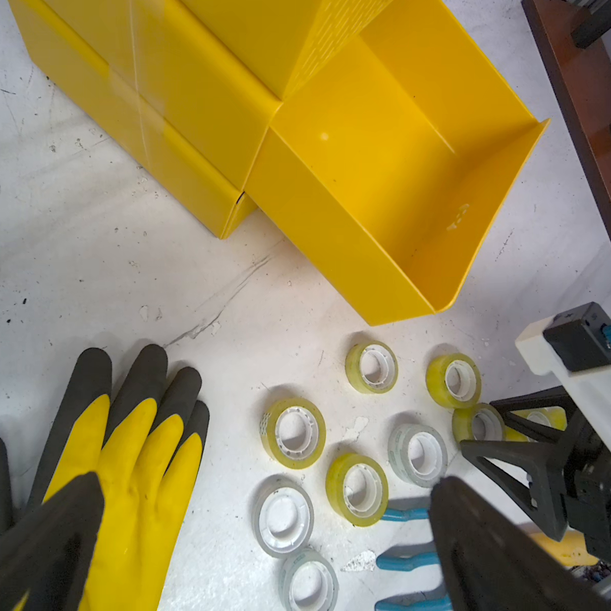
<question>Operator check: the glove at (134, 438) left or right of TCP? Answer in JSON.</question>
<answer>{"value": "left"}</answer>
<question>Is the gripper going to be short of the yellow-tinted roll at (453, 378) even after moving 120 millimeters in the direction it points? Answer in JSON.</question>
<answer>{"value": true}</answer>
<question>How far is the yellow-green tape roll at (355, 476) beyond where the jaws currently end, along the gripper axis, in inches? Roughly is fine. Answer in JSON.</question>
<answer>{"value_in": 5}</answer>
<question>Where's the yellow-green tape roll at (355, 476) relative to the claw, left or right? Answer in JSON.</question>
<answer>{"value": "right"}</answer>
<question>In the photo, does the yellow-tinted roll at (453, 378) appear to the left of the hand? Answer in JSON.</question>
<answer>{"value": false}</answer>
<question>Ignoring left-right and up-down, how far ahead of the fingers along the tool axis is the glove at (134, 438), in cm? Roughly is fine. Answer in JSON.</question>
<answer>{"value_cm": 10}</answer>
